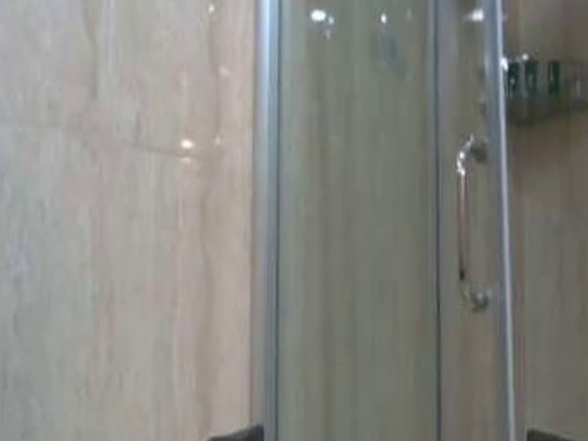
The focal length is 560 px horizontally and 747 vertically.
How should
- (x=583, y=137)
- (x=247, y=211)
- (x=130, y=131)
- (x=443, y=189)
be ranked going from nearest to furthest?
(x=443, y=189) < (x=130, y=131) < (x=247, y=211) < (x=583, y=137)

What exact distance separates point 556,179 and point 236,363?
0.95m

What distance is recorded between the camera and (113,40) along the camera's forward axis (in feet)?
2.90

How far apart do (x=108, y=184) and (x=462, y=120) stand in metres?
0.52

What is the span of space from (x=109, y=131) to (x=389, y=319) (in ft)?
1.52

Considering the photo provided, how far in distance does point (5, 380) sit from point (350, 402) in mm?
457

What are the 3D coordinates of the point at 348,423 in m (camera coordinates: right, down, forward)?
(0.081, 0.222, 0.795)

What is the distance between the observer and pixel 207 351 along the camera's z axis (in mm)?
917

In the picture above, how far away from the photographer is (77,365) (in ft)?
2.67

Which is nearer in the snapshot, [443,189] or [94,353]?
[443,189]

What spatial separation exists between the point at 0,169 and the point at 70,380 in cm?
23.0

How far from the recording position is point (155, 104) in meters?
0.91

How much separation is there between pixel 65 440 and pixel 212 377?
0.22 m

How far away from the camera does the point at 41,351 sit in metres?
0.79

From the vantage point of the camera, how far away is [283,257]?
37.99 inches

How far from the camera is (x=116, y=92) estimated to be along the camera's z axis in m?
0.88

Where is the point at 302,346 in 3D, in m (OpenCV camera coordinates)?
(0.016, 0.155, 0.910)

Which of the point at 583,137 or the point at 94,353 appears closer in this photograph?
the point at 94,353

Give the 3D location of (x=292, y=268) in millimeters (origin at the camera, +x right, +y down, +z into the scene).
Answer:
(0, 61, 958)

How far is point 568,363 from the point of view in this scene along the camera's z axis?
1316 mm

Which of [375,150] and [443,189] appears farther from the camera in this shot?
[375,150]

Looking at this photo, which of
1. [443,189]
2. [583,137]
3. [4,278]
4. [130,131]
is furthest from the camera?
[583,137]

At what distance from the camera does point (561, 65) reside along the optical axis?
4.470ft
